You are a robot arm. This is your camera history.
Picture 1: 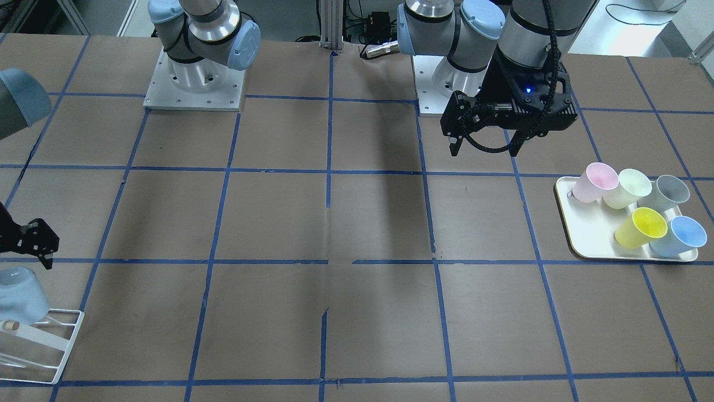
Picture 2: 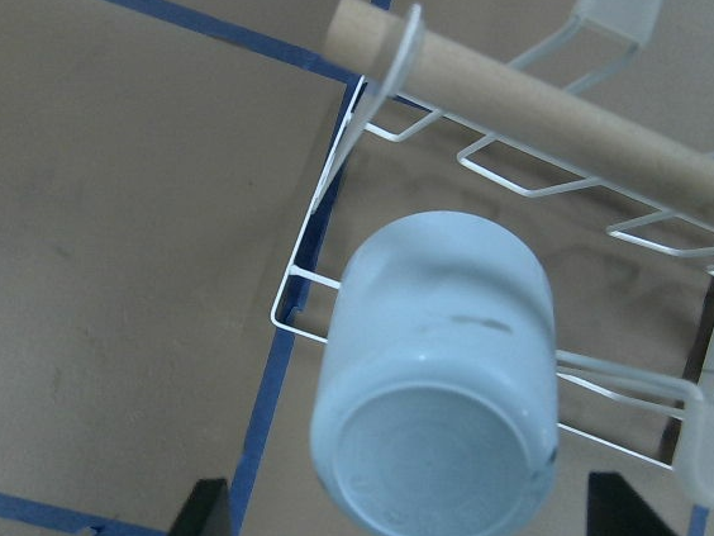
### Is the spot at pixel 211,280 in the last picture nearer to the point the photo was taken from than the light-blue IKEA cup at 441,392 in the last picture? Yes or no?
No.

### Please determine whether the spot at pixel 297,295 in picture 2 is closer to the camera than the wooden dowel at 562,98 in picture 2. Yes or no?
No.

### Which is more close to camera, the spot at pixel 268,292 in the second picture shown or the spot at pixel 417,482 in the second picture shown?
The spot at pixel 417,482 in the second picture shown.

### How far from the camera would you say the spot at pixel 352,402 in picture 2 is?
5.1 in.

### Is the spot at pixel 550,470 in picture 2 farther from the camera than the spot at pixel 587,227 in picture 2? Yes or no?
No.

